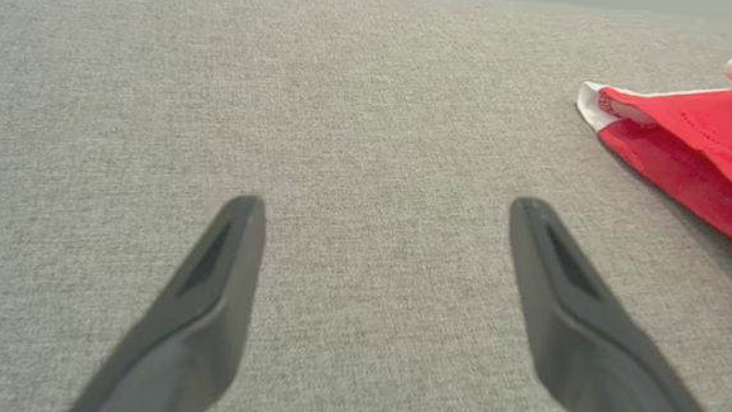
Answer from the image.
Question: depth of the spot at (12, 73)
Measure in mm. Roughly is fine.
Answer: 243 millimeters.

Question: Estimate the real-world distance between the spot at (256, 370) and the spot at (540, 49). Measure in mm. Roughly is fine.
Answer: 246 millimeters.

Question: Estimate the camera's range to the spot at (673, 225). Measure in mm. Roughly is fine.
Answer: 233 millimeters.

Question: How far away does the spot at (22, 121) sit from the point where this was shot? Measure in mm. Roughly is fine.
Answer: 222 millimeters.

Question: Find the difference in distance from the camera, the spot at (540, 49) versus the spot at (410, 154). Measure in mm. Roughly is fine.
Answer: 93 millimeters.

